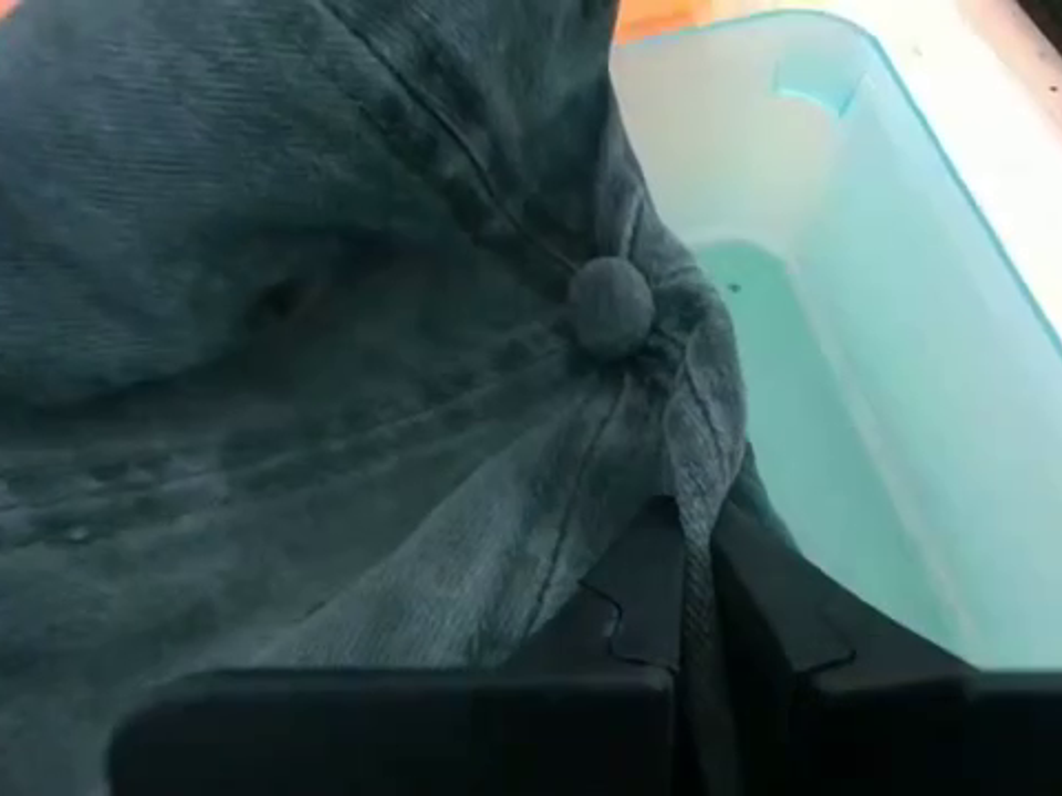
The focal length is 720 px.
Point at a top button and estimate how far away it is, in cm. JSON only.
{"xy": [611, 295], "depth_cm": 10.8}
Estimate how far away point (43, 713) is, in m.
0.109
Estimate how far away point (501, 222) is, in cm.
11.7
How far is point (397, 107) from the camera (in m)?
0.099
